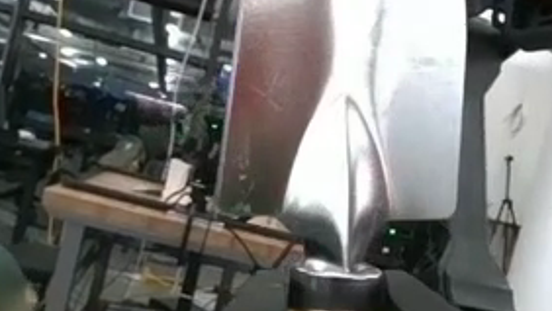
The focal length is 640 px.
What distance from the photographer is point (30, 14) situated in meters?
3.85

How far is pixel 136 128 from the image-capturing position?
3.91 m

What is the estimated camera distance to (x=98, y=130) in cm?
384.5

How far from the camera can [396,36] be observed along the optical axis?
106 millimetres

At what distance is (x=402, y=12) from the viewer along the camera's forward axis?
0.11 m

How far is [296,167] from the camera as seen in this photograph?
103 mm

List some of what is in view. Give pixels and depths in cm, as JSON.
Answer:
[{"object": "silver-headed trowel", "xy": [351, 34], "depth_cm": 10.4}]

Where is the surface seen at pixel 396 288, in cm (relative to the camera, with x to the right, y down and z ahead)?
(1.8, 2.0, 9.4)

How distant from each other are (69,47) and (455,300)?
12.265ft

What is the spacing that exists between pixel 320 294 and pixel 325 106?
0.03 meters

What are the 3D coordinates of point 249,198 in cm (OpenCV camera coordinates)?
(-0.4, 0.7, 10.5)

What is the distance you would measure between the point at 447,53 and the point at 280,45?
28 mm

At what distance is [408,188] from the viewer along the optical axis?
4.12 inches

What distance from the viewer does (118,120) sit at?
3888 millimetres
